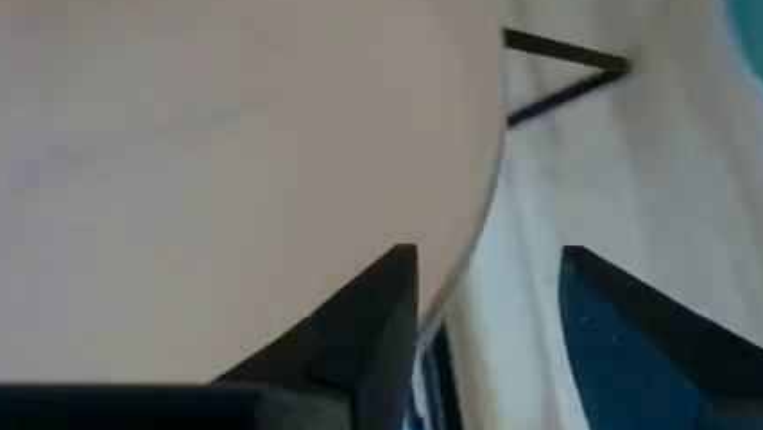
<question>From the wrist camera view, how far is the round off-white matte plate seen at column 187, row 101 from the fingertips? Answer in cm. A rough figure will do. Reply in plain English.</question>
<answer>Around 9 centimeters to the round off-white matte plate seen at column 187, row 101.</answer>
